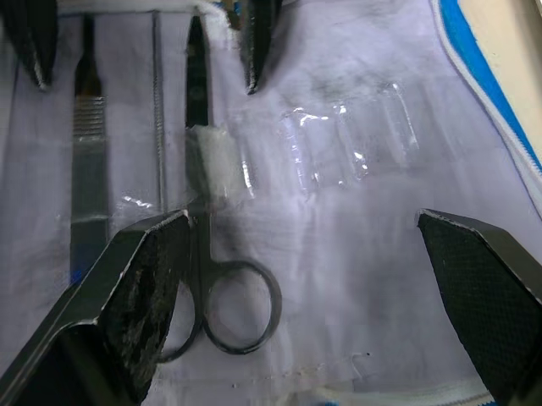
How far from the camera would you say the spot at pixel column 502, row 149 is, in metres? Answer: 0.114
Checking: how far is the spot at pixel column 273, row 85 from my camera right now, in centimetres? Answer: 12.0
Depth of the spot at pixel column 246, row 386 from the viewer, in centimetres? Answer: 9.0
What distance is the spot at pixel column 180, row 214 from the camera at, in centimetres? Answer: 9.7
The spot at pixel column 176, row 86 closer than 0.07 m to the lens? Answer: No.
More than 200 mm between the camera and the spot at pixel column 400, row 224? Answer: No.
